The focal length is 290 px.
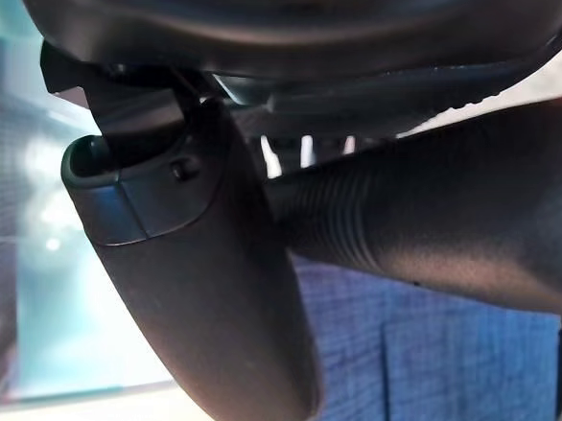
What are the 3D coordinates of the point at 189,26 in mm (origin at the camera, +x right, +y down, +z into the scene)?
(-12, -25, 41)

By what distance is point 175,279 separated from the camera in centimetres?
6.3

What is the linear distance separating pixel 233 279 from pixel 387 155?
5.0 cm

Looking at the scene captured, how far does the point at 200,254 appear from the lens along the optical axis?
0.203ft

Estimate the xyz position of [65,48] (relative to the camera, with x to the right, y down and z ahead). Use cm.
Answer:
(-3.3, -2.5, 4.6)

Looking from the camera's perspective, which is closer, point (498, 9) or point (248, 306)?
point (498, 9)

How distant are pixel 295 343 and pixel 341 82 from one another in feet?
0.215

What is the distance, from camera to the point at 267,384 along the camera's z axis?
8.0cm

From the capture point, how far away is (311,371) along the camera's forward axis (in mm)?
86

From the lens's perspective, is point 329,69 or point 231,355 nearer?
point 329,69

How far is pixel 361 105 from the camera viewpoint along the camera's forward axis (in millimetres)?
69

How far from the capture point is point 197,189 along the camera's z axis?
0.059 meters

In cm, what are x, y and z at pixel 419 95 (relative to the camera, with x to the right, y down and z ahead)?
(3.1, -2.6, 6.5)

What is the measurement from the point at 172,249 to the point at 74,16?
0.040 m

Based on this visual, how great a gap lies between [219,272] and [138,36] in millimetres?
44

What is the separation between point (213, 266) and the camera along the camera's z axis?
0.063m

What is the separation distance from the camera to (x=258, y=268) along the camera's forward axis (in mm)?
69

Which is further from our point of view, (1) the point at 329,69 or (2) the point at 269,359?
(2) the point at 269,359

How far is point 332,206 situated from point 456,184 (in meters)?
0.032

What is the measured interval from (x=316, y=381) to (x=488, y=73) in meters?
0.094

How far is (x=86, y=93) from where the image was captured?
0.054 metres
